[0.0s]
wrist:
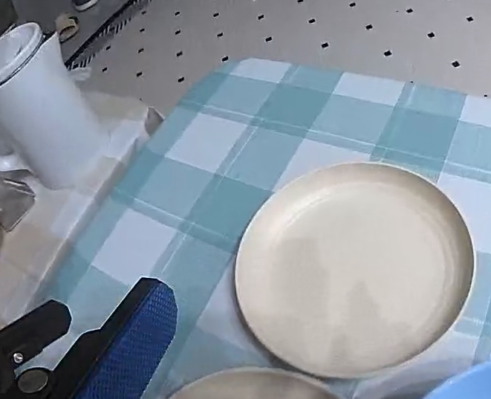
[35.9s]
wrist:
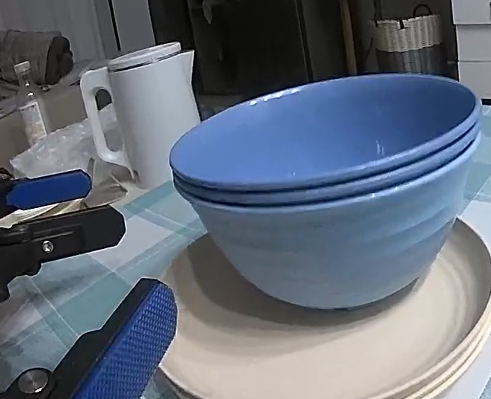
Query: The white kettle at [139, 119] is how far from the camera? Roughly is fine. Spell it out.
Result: Eighty-seven centimetres
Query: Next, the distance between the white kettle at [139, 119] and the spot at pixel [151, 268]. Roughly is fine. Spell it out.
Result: Forty-eight centimetres
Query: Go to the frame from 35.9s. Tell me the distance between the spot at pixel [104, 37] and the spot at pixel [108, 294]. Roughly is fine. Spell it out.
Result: Four hundred twenty-nine centimetres
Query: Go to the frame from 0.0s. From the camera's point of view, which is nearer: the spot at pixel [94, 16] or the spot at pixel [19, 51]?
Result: The spot at pixel [19, 51]
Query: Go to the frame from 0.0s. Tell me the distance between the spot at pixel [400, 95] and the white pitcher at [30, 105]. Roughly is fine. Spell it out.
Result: Fifty-eight centimetres
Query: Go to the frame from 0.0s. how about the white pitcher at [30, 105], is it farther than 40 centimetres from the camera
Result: Yes
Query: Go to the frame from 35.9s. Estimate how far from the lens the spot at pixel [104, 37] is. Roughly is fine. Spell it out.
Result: Four hundred seventeen centimetres
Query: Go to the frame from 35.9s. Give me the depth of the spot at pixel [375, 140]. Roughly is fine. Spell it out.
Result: Thirty-five centimetres
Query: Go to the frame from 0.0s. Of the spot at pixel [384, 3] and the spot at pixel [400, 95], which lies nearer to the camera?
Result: The spot at pixel [400, 95]
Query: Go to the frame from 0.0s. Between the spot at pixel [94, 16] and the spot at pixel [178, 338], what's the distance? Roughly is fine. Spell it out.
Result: Two hundred thirty-seven centimetres
